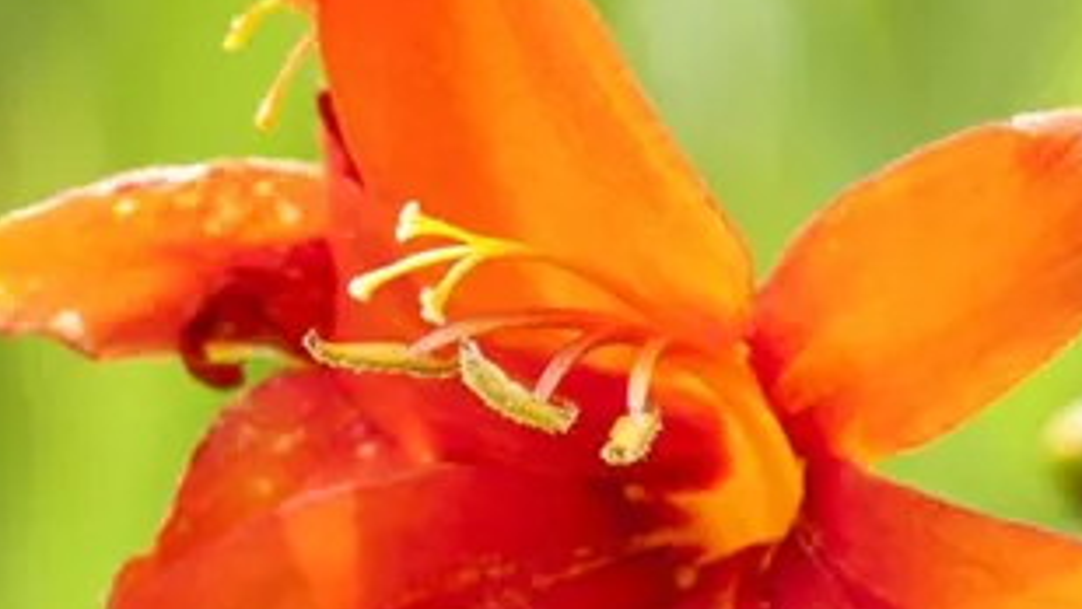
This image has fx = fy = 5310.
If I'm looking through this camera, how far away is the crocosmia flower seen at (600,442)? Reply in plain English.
I'd say 20.2 centimetres.
